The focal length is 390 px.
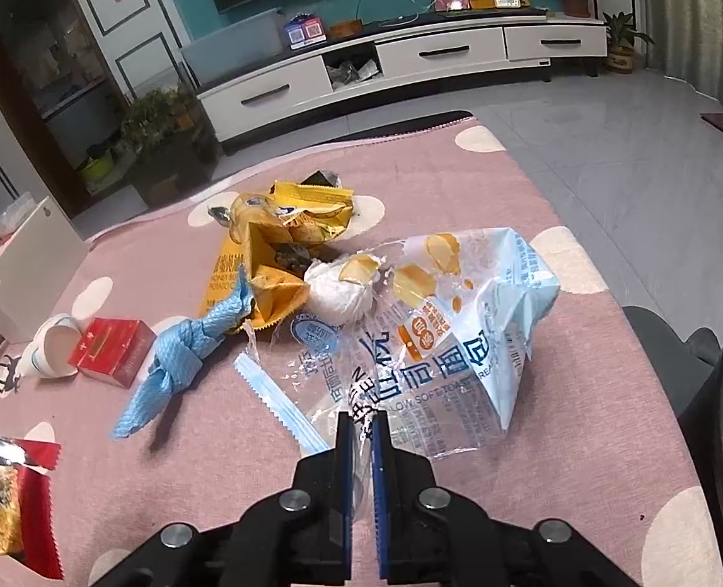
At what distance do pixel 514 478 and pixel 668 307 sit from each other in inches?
28.84

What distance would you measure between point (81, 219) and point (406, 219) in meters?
2.778

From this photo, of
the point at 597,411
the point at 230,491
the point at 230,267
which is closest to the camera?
the point at 597,411

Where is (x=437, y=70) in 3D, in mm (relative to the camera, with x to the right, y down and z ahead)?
(345, -1042, 1562)

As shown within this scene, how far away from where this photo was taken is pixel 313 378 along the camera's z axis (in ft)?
0.473

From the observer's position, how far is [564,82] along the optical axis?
155.0 cm

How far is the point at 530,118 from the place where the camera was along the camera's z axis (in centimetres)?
130.8

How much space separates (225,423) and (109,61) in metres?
2.325

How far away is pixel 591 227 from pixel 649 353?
59.7 centimetres

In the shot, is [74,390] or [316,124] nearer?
[74,390]

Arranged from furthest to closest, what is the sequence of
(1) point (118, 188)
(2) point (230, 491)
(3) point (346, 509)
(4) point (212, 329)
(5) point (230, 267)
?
(1) point (118, 188) > (5) point (230, 267) > (4) point (212, 329) > (2) point (230, 491) > (3) point (346, 509)

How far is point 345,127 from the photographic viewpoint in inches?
63.93

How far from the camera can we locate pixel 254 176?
46.3 cm

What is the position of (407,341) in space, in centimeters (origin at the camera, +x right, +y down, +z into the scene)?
(1.6, 1.7, 13.8)

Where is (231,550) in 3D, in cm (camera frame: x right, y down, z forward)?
(-2.5, 4.7, 5.8)

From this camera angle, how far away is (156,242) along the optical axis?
1.406 feet

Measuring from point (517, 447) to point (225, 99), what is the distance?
1863 millimetres

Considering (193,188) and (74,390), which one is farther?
(193,188)

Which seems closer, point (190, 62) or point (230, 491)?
point (230, 491)

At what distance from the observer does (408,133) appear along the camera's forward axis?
1.450 ft

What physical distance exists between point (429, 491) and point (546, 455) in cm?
12.1

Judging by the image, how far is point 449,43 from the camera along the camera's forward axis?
1.468 metres

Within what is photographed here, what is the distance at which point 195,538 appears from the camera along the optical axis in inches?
2.36
